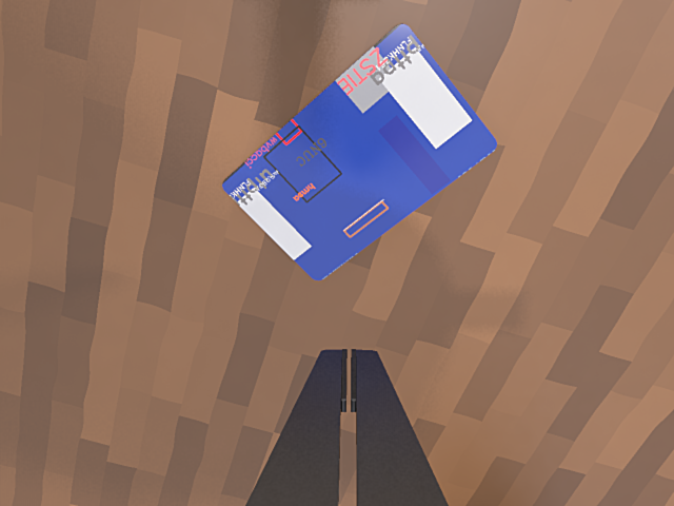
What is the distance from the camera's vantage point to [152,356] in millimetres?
252

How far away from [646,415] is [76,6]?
0.27 m

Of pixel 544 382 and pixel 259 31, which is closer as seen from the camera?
pixel 259 31

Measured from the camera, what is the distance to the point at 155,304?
0.24 meters

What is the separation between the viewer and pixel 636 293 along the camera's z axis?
0.23 metres

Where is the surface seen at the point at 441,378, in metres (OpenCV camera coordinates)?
(0.045, 0.054, 0.249)

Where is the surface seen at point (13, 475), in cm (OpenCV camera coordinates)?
(-16.2, 11.1, 29.0)

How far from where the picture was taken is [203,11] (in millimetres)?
187

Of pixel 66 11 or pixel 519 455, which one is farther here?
pixel 519 455

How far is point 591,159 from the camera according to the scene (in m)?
0.20

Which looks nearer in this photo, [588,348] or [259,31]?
[259,31]

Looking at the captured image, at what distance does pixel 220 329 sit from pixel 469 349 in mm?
104

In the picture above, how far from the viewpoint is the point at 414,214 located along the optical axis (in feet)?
0.71

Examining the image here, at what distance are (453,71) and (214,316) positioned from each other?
0.438 ft

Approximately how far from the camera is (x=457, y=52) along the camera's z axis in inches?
7.42

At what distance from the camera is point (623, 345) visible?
23.6cm

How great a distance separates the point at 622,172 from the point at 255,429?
0.615ft
